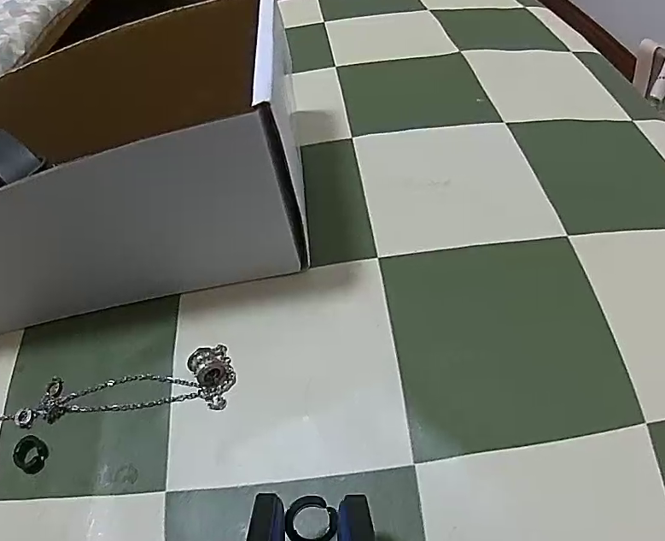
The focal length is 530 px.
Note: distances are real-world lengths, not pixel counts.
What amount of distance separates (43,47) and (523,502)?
969 millimetres

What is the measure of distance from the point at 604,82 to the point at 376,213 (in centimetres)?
18.4

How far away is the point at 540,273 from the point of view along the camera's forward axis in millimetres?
185

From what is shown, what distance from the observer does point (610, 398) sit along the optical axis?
0.15 m

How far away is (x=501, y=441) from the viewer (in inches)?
5.72

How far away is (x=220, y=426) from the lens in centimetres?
16.0

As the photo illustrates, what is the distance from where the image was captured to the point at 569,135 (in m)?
0.24

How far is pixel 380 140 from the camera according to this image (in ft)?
0.81

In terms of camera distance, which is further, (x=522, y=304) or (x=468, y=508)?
(x=522, y=304)

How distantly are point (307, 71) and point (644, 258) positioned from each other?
0.22 metres

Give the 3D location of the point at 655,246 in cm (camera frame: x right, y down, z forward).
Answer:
(13.2, -1.6, 18.8)

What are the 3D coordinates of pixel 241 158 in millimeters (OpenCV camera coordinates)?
(-27, -35, 157)

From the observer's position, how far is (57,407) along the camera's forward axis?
6.80 inches

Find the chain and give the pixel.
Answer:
(108,397)

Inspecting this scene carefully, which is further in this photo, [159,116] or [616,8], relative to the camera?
[616,8]

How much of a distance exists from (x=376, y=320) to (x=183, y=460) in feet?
0.26

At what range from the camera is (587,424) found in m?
0.14

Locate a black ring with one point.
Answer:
(310,524)
